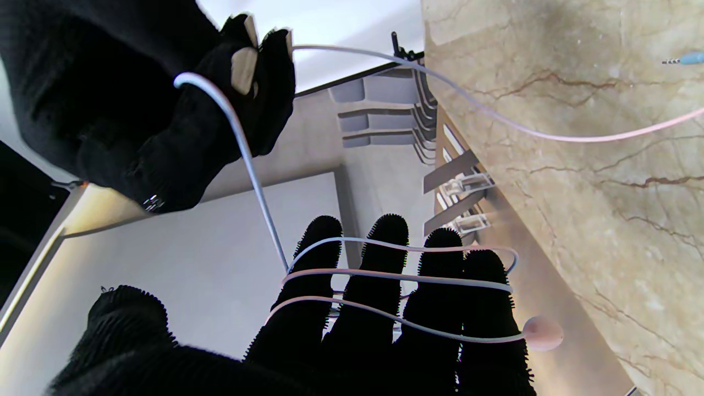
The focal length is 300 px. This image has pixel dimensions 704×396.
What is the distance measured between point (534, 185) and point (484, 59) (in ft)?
0.684

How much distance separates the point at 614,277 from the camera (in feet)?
1.032

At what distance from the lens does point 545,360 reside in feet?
1.295

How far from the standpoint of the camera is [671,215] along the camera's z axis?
23.2 cm

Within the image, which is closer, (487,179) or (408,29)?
(487,179)

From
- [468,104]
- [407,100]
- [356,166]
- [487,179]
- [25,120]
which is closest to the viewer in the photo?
[25,120]

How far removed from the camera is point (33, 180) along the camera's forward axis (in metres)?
1.865

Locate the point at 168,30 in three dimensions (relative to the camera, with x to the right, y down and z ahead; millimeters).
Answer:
(-51, -52, 87)

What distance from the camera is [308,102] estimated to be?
3.054 feet

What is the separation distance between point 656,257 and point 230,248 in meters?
0.659

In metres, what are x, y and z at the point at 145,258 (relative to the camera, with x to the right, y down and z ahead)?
(-0.463, 0.117, 0.701)

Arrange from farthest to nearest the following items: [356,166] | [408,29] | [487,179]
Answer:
1. [408,29]
2. [356,166]
3. [487,179]

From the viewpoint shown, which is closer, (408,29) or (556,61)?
(556,61)

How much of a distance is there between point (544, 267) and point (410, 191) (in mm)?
288

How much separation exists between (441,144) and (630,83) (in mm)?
513

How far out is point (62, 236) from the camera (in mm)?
835

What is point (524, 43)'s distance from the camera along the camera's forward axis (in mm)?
354

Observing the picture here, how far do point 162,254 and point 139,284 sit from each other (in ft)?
0.256

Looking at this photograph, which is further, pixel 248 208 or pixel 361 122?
pixel 361 122

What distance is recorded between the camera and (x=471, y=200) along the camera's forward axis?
59.8 cm

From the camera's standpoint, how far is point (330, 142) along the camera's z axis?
2.807 feet

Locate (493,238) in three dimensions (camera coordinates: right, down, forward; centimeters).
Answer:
(26.1, 5.3, 52.5)

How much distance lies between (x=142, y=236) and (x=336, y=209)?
0.505 metres
